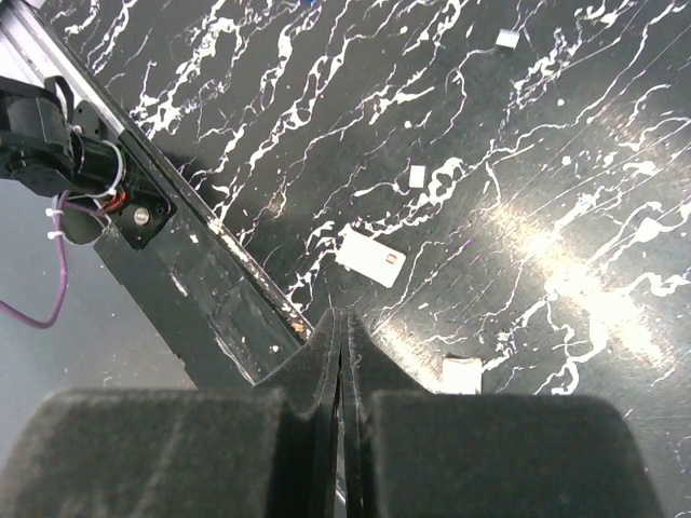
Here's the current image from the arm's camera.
- Of the surface at x=582, y=237 and the surface at x=126, y=243, which lies nearer to the camera?
A: the surface at x=582, y=237
B: the surface at x=126, y=243
- A
- Let me know the depth of the surface at x=406, y=300.
A: 375 mm
B: 572 mm
- A
- How far is the surface at x=593, y=16 from where the picture was taken?
A: 1631 mm
B: 744 mm
C: 340 mm
D: 3575 mm
- C
- Range to the surface at x=665, y=258?
A: 209 mm
B: 315 mm
- B
- Distance of the surface at x=64, y=243 from the lens?
A: 513 mm
B: 1020 mm
- A
- Quick check: how far is the surface at x=582, y=237 from the surface at x=352, y=40?
A: 276 mm
B: 164 mm
- A
- Give the 3D distance separating the surface at x=406, y=300 and the surface at x=593, y=16.
A: 278 mm
B: 186 mm
- A
- distance from camera to the surface at x=352, y=40?
A: 406 mm
B: 198 mm
- A
